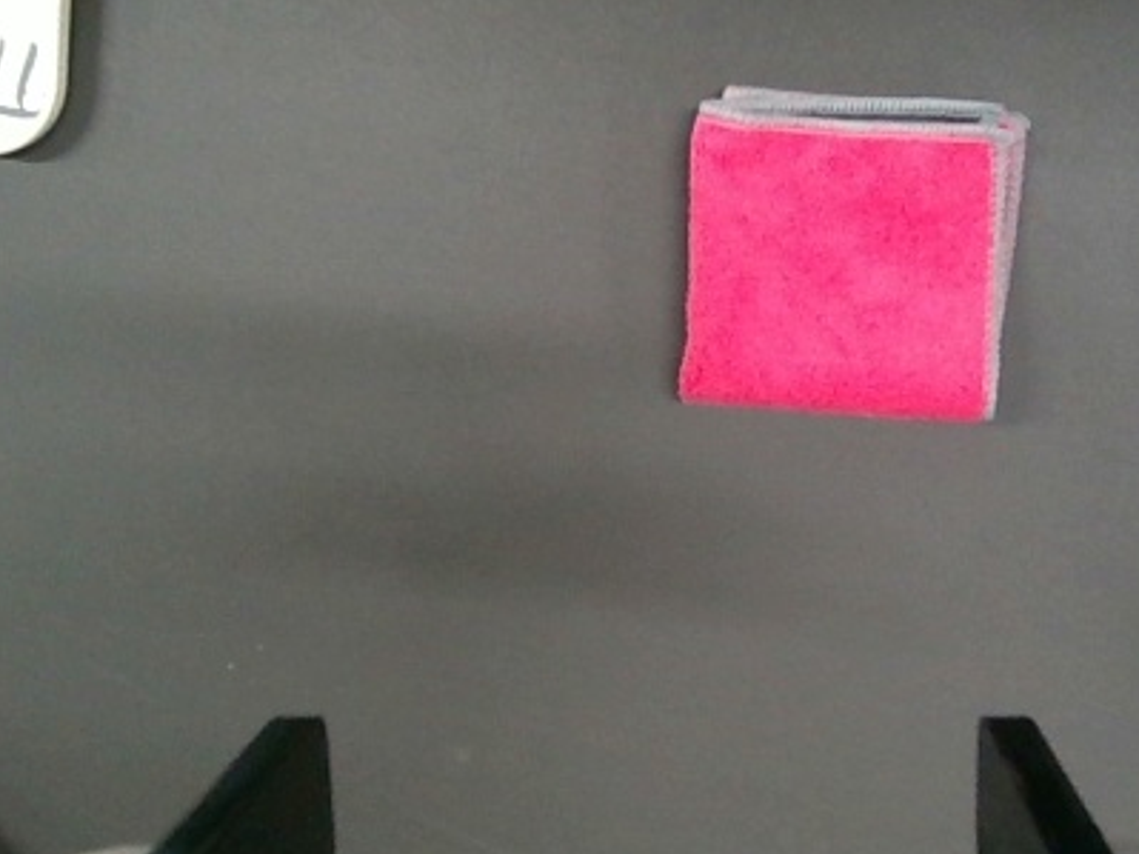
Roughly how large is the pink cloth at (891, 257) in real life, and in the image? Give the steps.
True size ≈ 11.9 cm
Endpoints: (692, 248), (1009, 263)
Size in the image = √((1009 - 692)² + (263 - 248)²) = 317 px
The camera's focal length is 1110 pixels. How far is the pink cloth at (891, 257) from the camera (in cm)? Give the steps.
Distance from the camera = focal length × true size / size in the image = 1110 × 11.9 / 317 = 41.7 cm
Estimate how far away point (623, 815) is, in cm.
48.9
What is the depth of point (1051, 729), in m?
0.46
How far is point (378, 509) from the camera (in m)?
0.47
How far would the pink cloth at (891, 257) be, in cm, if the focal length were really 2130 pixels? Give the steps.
Distance from the camera = focal length × true size / size in the image = 2130 × 11.9 / 317 = 80.0 cm
